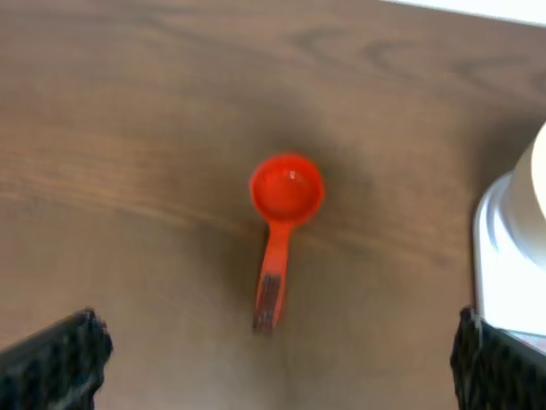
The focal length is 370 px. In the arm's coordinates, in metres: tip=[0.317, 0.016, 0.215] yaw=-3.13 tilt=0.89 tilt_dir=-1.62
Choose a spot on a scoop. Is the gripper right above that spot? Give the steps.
Scoop: at (287, 182)
Going straight down, the gripper lands at: (260, 362)
Error right in the image ≈ 0.018 m
Error up in the image ≈ 0.154 m
Image right, in the arm's axes = (cos(yaw), sin(yaw)) = (cos(-3.13), sin(-3.13)) = (-1.000, -0.012)
Image up, in the arm's axes = (-sin(yaw), cos(yaw)) = (0.012, -1.000)
Move = error right × image right + error up × image up = 0.018 × (-1.000, -0.012) + 0.154 × (0.012, -1.000) = (-0.016, -0.154) m
Target = tip + move = (0.317, 0.016) + (-0.016, -0.154) = (0.301, -0.138) m
Length of the move = √((-0.016)² + (-0.154)²) = 0.155 m
Lined up (within 0.02 m)? 0.155 ≥ 0.02, so no
